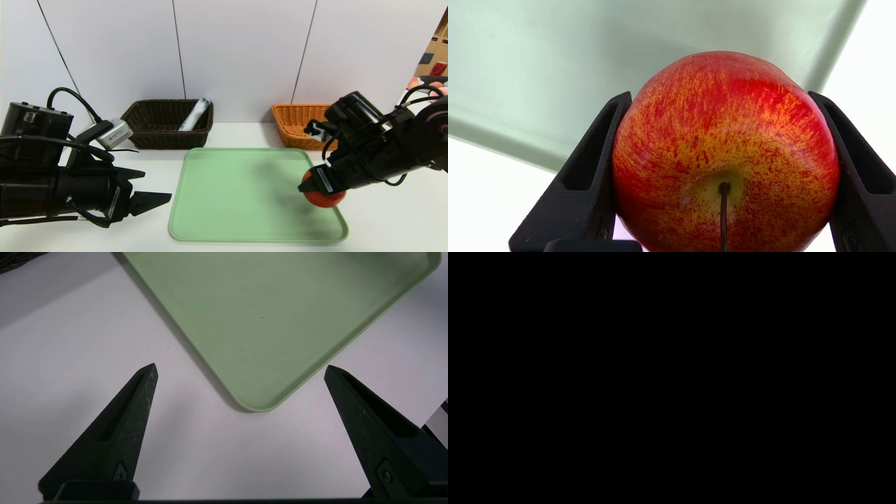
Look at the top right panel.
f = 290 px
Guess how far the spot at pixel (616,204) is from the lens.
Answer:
The depth is 3.6 inches.
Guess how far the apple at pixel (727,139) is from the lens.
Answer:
The depth is 2.9 inches.
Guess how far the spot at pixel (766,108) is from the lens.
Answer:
The depth is 2.9 inches.
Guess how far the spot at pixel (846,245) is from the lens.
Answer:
The depth is 3.0 inches.
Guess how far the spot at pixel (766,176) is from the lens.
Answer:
The depth is 3.0 inches.
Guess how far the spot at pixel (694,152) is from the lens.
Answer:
The depth is 2.9 inches.
